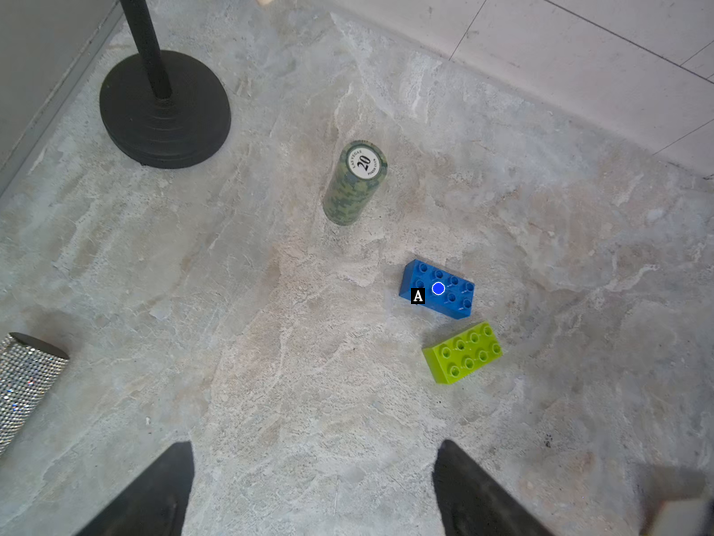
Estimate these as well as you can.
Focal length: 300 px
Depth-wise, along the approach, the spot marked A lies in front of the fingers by 17.3 centimeters.
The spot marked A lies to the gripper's right.
